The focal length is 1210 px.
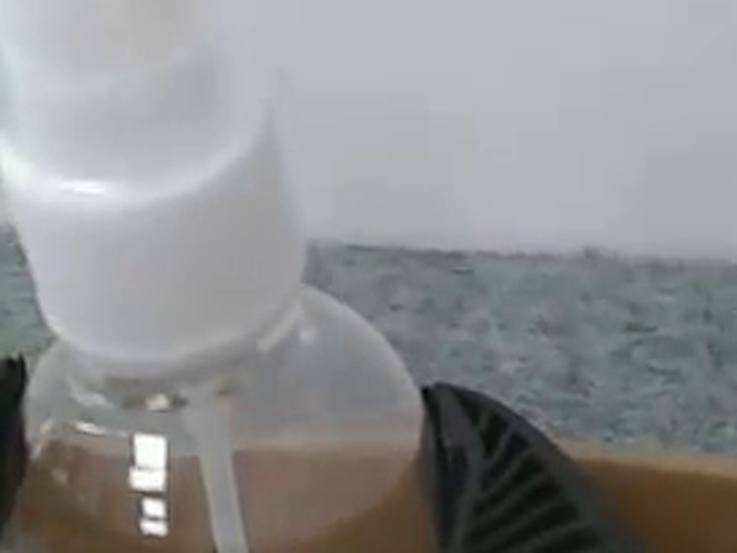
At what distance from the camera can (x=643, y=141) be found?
0.936 ft

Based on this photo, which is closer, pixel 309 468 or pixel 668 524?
pixel 309 468

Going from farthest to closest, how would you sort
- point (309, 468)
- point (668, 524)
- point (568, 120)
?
point (568, 120)
point (668, 524)
point (309, 468)

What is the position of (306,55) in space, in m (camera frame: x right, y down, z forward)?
(-0.015, -0.054, 0.292)

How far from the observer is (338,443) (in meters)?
0.116

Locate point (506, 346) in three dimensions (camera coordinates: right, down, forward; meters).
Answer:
(0.030, 0.015, 0.276)

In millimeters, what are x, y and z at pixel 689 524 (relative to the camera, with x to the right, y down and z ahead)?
(39, 30, 160)

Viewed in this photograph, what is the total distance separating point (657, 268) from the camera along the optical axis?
0.975ft

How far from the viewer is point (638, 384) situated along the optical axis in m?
0.262

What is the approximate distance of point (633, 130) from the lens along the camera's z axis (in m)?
0.284

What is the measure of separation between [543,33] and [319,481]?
0.181m

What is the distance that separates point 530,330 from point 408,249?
0.148ft

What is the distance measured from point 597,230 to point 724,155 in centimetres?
3.5

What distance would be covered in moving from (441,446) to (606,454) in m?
0.048

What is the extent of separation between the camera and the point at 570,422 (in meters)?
0.253

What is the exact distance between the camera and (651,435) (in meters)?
0.248

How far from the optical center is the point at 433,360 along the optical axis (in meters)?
0.274

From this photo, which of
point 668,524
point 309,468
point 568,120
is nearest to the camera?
point 309,468

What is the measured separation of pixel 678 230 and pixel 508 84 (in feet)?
0.175

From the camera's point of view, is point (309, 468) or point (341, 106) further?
point (341, 106)

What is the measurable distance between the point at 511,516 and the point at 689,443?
0.147 m

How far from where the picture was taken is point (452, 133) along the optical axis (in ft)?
0.968
